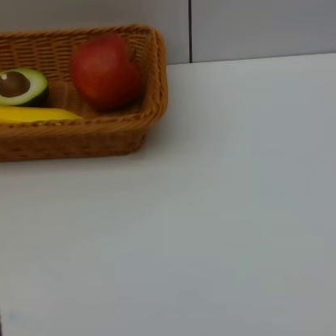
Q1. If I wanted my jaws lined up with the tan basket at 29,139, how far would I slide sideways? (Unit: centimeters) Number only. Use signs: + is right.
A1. -14.1

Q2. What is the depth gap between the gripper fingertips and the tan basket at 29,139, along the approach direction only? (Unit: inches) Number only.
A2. 15.2

